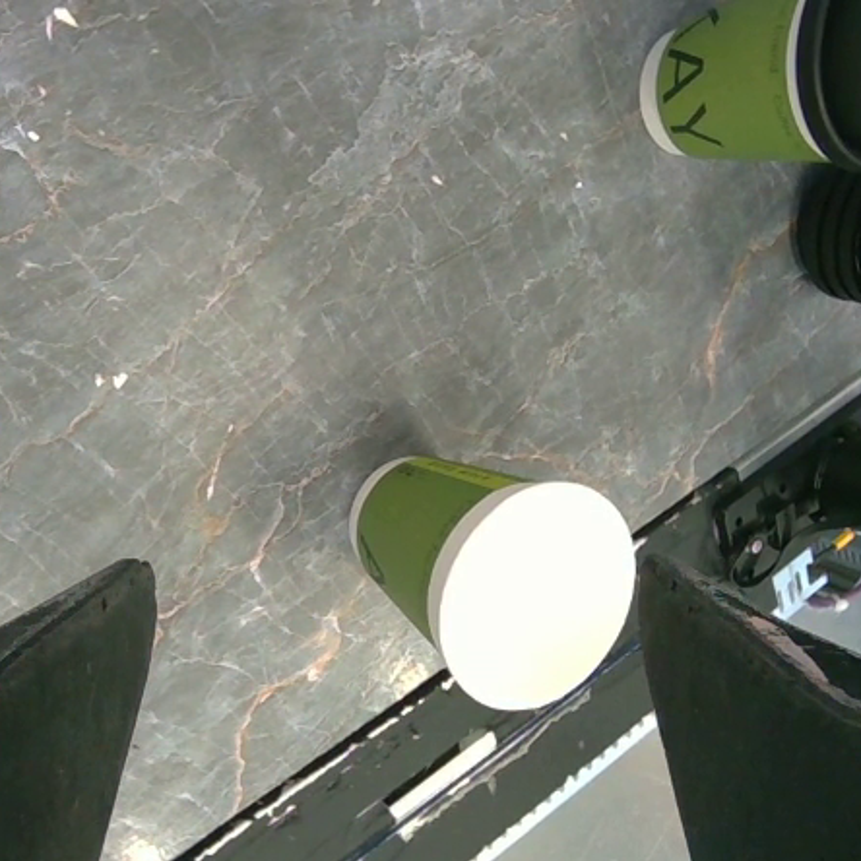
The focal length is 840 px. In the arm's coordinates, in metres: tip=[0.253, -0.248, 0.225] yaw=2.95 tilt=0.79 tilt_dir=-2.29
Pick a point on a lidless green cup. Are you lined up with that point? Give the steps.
Lidless green cup: at (501, 584)
Going straight down, the gripper lands at: (149, 409)
Gap right in the picture ≈ 0.099 m
Gap up in the picture ≈ -0.056 m
Picture right, in the arm's axes = (cos(yaw), sin(yaw)) = (cos(2.95), sin(2.95)) = (-0.982, 0.190)
Picture up, in the arm's axes = (-sin(yaw), cos(yaw)) = (-0.190, -0.982)
Move = gap right × picture right + gap up × picture up = 0.099 × (-0.982, 0.190) + (-0.056) × (-0.190, -0.982) = (-0.087, 0.074) m
New position = tip + move = (0.253, -0.248) + (-0.087, 0.074) = (0.166, -0.174) m
Length of the move = √((-0.087)² + 0.074²) = 0.114 m
Lined up (within 0.02 m)? 0.114 ≥ 0.02, so no
